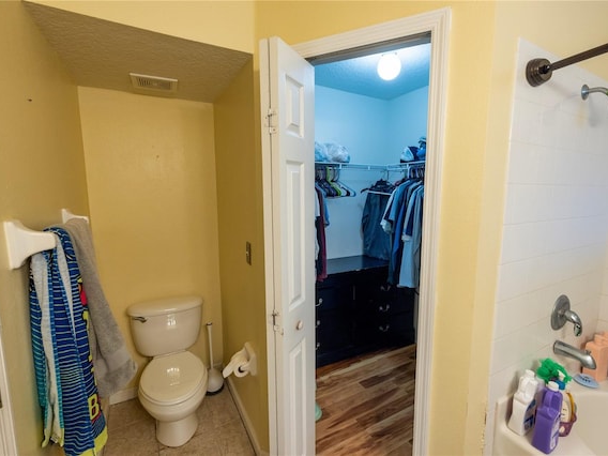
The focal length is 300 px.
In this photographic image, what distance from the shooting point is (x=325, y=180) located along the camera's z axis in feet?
8.17

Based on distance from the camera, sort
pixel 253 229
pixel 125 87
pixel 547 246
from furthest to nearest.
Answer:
pixel 125 87 > pixel 253 229 > pixel 547 246

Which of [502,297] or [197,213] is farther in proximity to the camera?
[197,213]

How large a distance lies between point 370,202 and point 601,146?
1.69 m

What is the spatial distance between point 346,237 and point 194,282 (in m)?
1.42

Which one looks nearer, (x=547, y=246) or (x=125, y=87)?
(x=547, y=246)

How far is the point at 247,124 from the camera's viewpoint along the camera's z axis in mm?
1491

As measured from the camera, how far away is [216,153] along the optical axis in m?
2.13

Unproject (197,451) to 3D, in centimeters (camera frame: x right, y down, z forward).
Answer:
(-61, 129, 173)

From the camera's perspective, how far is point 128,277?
2.06 metres

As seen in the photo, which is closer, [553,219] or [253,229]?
[553,219]

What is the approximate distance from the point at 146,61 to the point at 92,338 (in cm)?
125

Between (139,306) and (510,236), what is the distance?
6.96 feet

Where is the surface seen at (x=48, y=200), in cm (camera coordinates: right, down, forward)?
(-95, -10, 114)

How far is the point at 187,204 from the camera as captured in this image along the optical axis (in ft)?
7.05

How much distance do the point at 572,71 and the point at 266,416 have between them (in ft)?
6.59

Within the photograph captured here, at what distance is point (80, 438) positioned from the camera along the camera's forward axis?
3.07 feet

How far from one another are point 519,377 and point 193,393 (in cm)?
161

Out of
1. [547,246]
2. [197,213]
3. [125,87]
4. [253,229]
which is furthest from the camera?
[197,213]

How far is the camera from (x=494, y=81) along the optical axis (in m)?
0.86

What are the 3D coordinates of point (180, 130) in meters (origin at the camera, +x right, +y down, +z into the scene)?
(-0.84, -0.67, 2.06)

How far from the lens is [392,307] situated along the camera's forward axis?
263cm

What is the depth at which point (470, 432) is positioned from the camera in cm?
104
